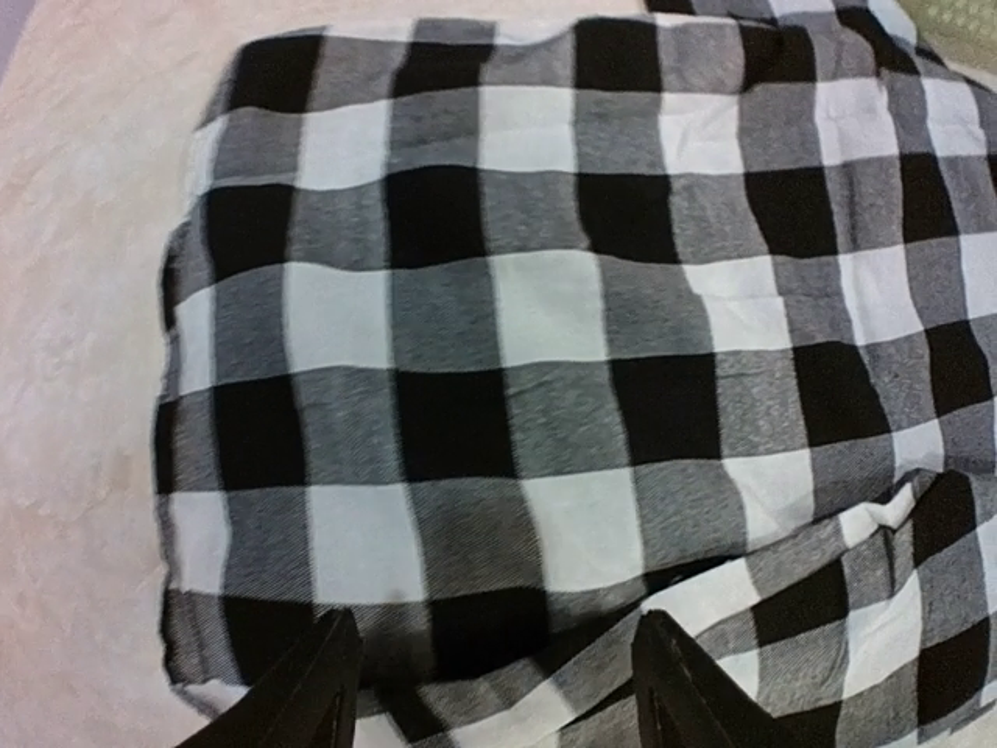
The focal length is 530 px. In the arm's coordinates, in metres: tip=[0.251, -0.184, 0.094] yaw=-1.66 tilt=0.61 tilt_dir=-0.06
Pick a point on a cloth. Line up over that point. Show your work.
Cloth: pixel (563, 320)
Going straight down, the gripper lands at: (500, 568)
Error right in the image: about 0.022 m
Error up in the image: about 0.084 m
Image right, in the arm's axes = (cos(yaw), sin(yaw)) = (cos(-1.66), sin(-1.66)) = (-0.089, -0.996)
Image up, in the arm's axes = (-sin(yaw), cos(yaw)) = (0.996, -0.089)
Move = error right * image right + error up * image up = 0.022 * (-0.089, -0.996) + 0.084 * (0.996, -0.089) = (0.082, -0.029) m
Goal = tip + move = (0.251, -0.184) + (0.082, -0.029) = (0.333, -0.213) m
Distance to move = sqrt(0.082^2 + (-0.029)^2) = 0.087 m
Already lined up (within 0.02 m)? 0.087 >= 0.02, so no
